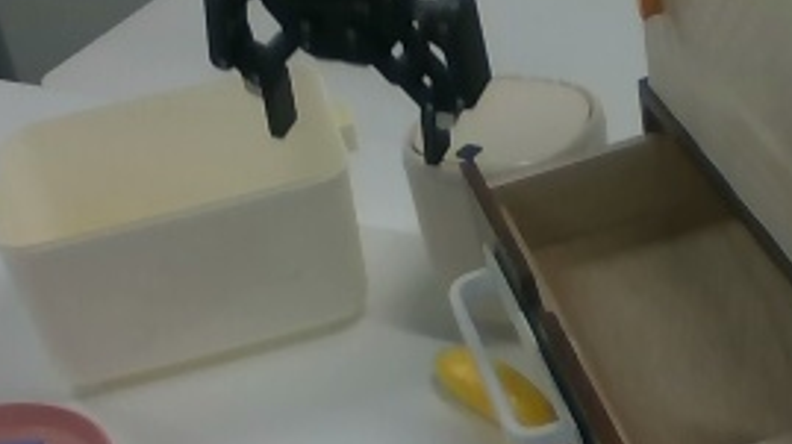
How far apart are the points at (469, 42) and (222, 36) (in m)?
0.137
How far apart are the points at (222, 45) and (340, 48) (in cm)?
6.9
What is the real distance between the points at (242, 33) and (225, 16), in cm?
3.2
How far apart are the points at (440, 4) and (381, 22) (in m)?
0.032
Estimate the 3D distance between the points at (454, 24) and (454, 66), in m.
0.025
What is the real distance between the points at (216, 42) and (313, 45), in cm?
5.7
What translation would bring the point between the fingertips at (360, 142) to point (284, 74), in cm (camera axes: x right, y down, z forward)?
-4.1, -3.6, -0.9
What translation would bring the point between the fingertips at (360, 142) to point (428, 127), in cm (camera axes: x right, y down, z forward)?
4.0, -0.5, -3.8
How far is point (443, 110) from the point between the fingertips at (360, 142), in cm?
6.7
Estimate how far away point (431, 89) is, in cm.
93.1
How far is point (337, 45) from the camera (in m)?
0.928
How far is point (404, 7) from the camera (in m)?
0.903
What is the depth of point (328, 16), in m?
0.916
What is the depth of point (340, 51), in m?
0.930
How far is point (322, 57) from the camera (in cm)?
93.7
